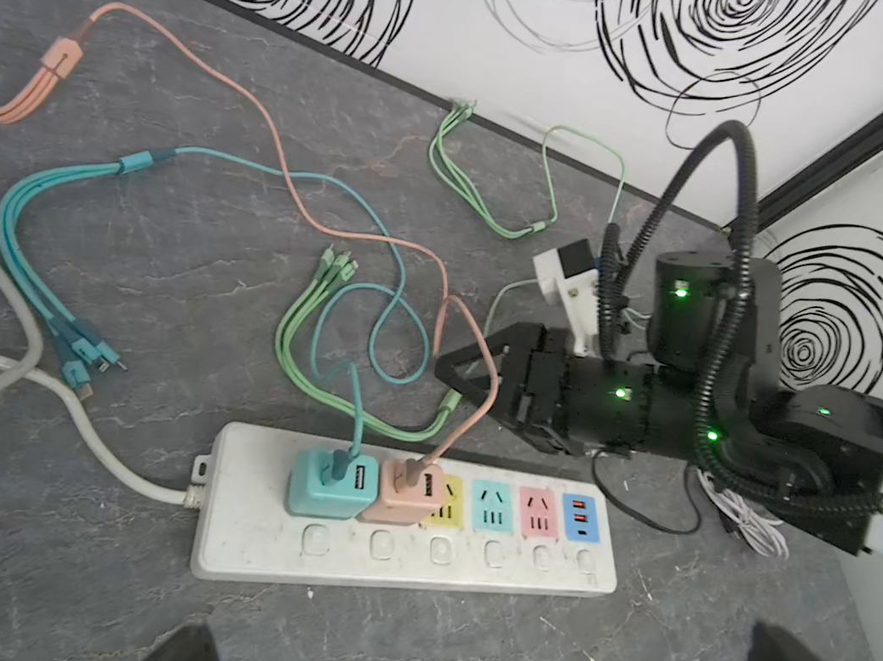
If the power strip seen at 519,538 were pushed toward the left edge of the photo, would it get horizontally farther from the plug seen at 332,477? no
To grab the plug seen at 332,477 from the side while staying clear of the power strip seen at 519,538, approach from its right or left side, camera's view? left
